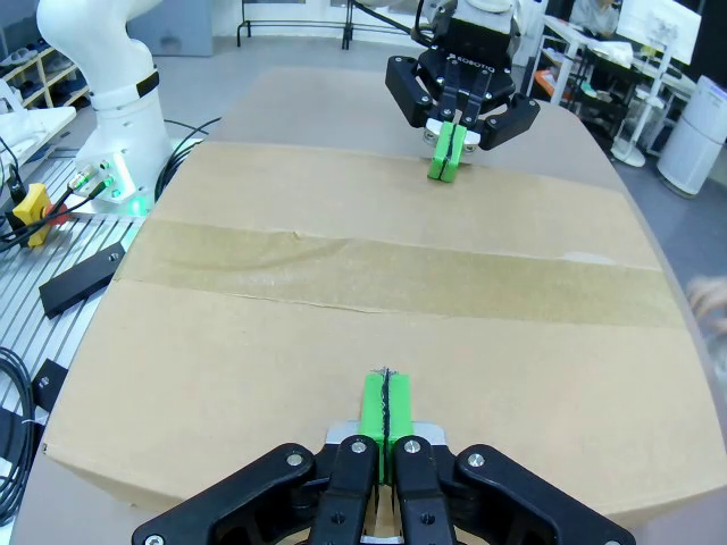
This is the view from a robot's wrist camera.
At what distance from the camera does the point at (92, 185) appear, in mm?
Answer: about 564 mm
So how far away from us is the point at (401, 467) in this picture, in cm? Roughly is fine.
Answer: about 9 cm
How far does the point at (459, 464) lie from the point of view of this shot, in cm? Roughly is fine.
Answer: about 9 cm
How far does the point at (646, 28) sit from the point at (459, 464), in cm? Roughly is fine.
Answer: about 304 cm
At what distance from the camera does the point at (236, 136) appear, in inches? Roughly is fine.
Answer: about 19 in
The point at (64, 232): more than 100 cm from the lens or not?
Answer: no
